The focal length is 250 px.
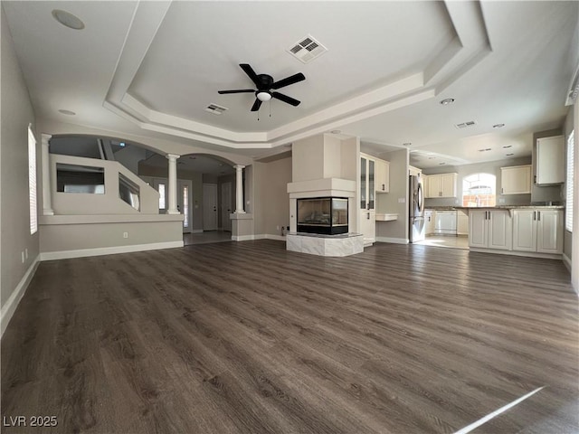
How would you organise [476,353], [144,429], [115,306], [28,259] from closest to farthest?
[144,429] < [476,353] < [115,306] < [28,259]

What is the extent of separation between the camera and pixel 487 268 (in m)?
4.10

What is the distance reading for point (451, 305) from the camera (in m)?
2.46

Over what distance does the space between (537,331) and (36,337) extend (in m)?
3.73

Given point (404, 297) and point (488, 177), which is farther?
point (488, 177)

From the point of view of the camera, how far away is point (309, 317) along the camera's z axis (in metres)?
2.17

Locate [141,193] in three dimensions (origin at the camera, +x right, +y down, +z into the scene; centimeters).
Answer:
(-351, -55, 601)

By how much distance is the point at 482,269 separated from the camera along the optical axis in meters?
3.97

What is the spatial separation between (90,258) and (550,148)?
919 centimetres

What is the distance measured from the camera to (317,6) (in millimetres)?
2473

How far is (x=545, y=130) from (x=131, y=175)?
9.10 meters

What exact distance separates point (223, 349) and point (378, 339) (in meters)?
1.08

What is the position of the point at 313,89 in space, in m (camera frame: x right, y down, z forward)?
(0.39, -2.09, 4.13)

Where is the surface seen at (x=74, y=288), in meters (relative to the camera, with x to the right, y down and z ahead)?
(-2.56, 0.86, 3.02)

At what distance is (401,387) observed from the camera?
51.6 inches

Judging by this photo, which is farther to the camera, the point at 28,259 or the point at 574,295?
the point at 28,259

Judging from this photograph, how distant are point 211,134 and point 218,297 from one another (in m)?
4.59

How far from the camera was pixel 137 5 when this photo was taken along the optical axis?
2115mm

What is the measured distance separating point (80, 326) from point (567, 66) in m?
5.68

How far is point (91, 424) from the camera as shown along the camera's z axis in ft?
3.54

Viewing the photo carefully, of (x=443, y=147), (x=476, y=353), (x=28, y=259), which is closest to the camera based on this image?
(x=476, y=353)

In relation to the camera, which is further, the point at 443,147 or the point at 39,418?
the point at 443,147

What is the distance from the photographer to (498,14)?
224 cm
